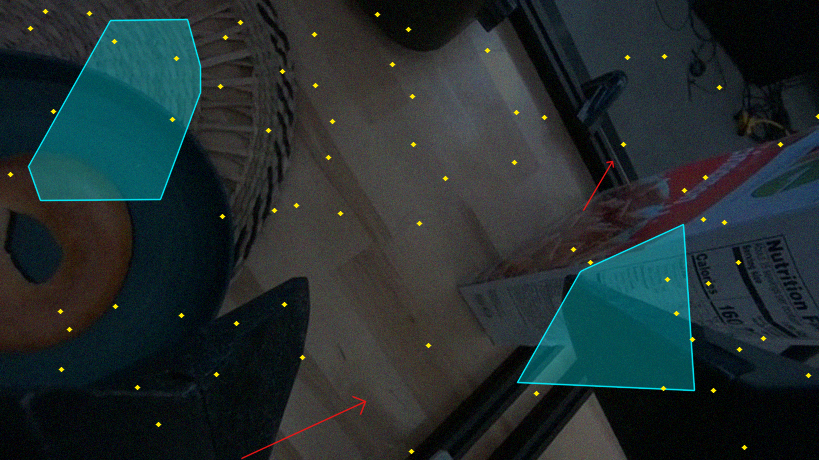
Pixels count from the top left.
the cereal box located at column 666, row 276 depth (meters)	0.170
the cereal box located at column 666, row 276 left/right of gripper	right
